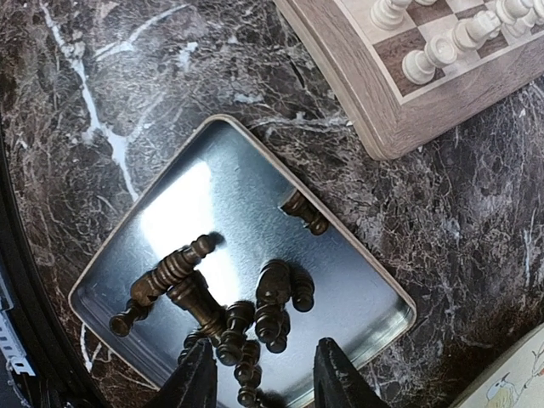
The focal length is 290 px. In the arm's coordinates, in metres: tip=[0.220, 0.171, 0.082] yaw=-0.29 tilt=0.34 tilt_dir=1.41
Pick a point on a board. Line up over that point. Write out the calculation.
Board: pixel (395, 114)
Where the gripper would land: (269, 307)
Error right in the picture: about 0.060 m
Error up in the picture: about 0.091 m
Picture right, in the arm's axes = (cos(yaw), sin(yaw)) = (cos(-0.29), sin(-0.29)) = (0.958, -0.286)
Picture up, in the arm's axes = (-sin(yaw), cos(yaw)) = (0.286, 0.958)
Move = error right * picture right + error up * picture up = 0.060 * (0.958, -0.286) + 0.091 * (0.286, 0.958) = (0.084, 0.070) m
Goal = tip + move = (0.220, 0.171) + (0.084, 0.070) = (0.304, 0.241) m
Length of the move = sqrt(0.084^2 + 0.070^2) = 0.109 m
Lined up to begin with (within 0.02 m)? 0.109 >= 0.02, so no
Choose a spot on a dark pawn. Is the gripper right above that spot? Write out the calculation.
Dark pawn: pixel (240, 314)
Where the gripper would land: (269, 307)
Error right in the picture: about -0.017 m
Error up in the picture: about -0.017 m
Picture right, in the arm's axes = (cos(yaw), sin(yaw)) = (cos(-0.29), sin(-0.29)) = (0.958, -0.286)
Picture up, in the arm's axes = (-sin(yaw), cos(yaw)) = (0.286, 0.958)
Move = error right * picture right + error up * picture up = -0.017 * (0.958, -0.286) + (-0.017) * (0.286, 0.958) = (-0.021, -0.011) m
Goal = tip + move = (0.220, 0.171) + (-0.021, -0.011) = (0.199, 0.160) m
Length of the move = sqrt((-0.021)^2 + (-0.011)^2) = 0.024 m
Lined up (within 0.02 m)? 0.024 >= 0.02, so no
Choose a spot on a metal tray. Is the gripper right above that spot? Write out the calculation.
Metal tray: pixel (225, 186)
Where the gripper would land: (269, 307)
Error right in the picture: about -0.025 m
Error up in the picture: about 0.054 m
Picture right, in the arm's axes = (cos(yaw), sin(yaw)) = (cos(-0.29), sin(-0.29)) = (0.958, -0.286)
Picture up, in the arm's axes = (-sin(yaw), cos(yaw)) = (0.286, 0.958)
Move = error right * picture right + error up * picture up = -0.025 * (0.958, -0.286) + 0.054 * (0.286, 0.958) = (-0.009, 0.059) m
Goal = tip + move = (0.220, 0.171) + (-0.009, 0.059) = (0.211, 0.230) m
Length of the move = sqrt((-0.009)^2 + 0.059^2) = 0.060 m
Lined up (within 0.02 m)? 0.060 >= 0.02, so no
